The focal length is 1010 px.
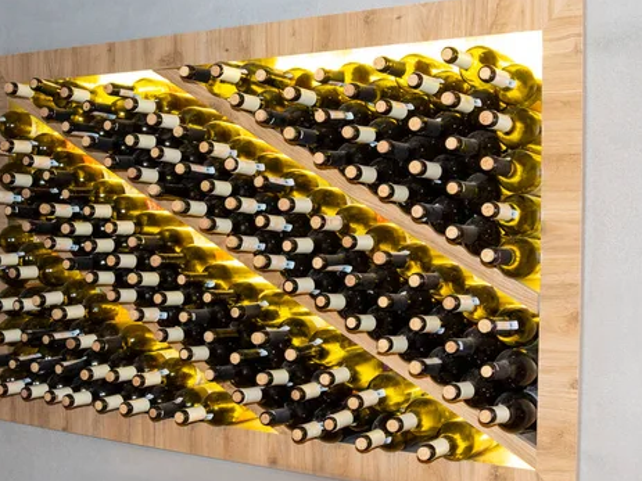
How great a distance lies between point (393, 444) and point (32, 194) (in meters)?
1.06

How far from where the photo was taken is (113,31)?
2397 millimetres

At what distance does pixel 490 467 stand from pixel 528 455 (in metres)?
0.09

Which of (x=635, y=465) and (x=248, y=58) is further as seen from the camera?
(x=248, y=58)

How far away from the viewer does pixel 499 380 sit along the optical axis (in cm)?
181

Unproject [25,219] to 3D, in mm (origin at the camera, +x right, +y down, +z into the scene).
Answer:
(-717, -50, 2449)

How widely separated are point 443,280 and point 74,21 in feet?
3.89

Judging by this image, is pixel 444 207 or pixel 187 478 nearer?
pixel 444 207

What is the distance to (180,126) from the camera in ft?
6.93

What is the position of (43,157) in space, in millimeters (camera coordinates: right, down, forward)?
(-643, -193, 2341)

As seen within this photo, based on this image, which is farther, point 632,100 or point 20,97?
point 20,97

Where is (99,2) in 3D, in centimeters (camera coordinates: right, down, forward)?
(-53, -57, 243)

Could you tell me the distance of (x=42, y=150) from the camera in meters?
2.44

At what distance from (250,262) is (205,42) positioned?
508 millimetres

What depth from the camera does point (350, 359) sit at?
2007 millimetres

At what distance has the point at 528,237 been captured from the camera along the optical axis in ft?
5.92

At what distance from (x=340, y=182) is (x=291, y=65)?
348 millimetres

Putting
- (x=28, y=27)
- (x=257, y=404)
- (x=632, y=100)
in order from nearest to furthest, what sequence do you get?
1. (x=632, y=100)
2. (x=257, y=404)
3. (x=28, y=27)

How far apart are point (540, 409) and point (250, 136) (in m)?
0.83

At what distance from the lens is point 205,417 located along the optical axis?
2133 millimetres

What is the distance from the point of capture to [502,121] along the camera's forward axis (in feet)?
5.66

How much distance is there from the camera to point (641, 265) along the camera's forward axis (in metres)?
1.71

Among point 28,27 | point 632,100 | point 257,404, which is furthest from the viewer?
point 28,27
